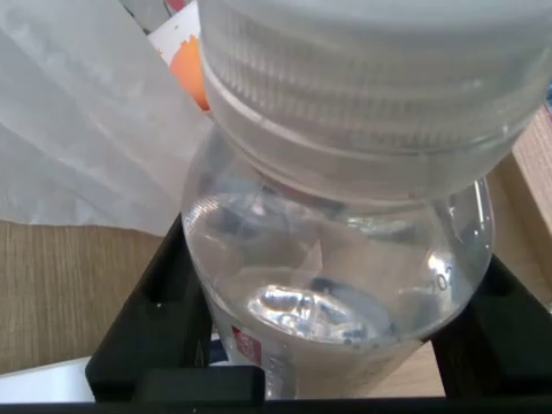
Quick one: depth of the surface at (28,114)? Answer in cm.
17.9 cm
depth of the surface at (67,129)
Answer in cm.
19.2 cm
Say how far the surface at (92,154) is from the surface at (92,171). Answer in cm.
1.0 cm
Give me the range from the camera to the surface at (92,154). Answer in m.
0.206 m
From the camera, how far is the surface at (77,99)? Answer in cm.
18.7 cm
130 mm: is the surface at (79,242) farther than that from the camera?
Yep
